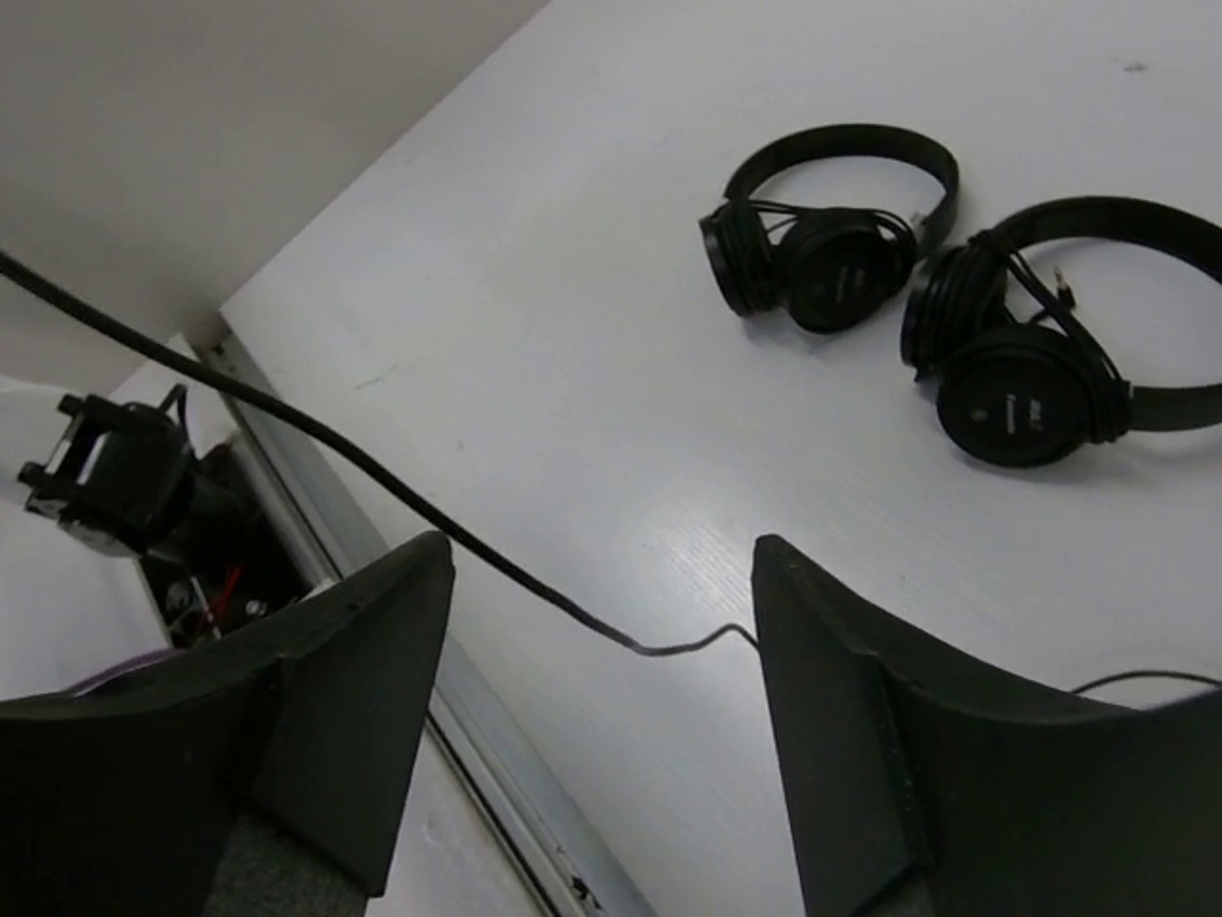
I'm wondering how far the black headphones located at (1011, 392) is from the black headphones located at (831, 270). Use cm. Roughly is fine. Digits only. 12
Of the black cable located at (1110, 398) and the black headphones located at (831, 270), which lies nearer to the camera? black cable
